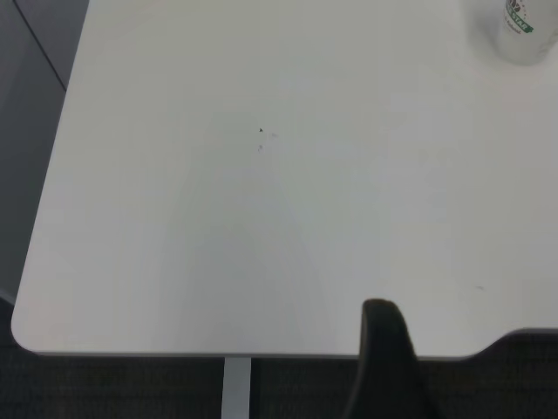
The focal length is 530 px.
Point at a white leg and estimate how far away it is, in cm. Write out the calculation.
Pixel: (235, 406)
Edge pixels: (223, 388), (249, 388)
Size in the image = 249 - 223 = 26 px
Actual size ~ 6.1 cm
Distance = focal length * actual size / size in the image = 530 * 6.1 / 26 = 124.3 cm
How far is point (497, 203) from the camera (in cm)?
52.2
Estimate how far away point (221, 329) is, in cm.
48.2
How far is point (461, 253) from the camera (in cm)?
50.1
